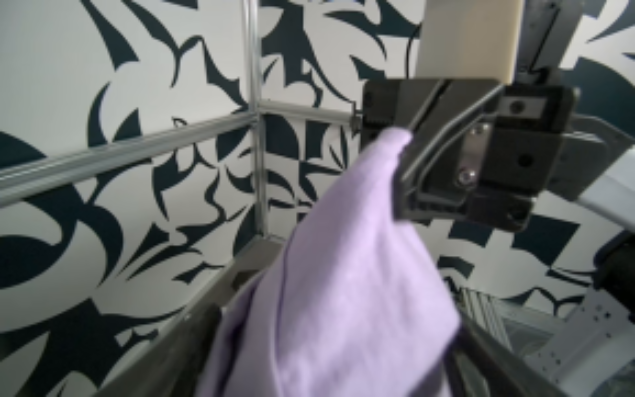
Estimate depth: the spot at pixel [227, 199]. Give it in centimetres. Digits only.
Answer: 69.3
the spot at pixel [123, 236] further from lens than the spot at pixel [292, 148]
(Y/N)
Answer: N
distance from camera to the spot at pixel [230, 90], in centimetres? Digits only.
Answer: 61.3
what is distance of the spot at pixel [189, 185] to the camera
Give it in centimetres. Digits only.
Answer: 55.7
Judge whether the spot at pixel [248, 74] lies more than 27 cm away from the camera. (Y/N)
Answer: Y
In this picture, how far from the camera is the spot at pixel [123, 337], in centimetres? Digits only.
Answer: 47.5
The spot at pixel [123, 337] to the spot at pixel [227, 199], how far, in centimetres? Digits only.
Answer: 36.9
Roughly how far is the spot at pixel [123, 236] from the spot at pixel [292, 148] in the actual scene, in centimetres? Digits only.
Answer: 46.7
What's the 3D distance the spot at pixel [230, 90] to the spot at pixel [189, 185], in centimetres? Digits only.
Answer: 26.6
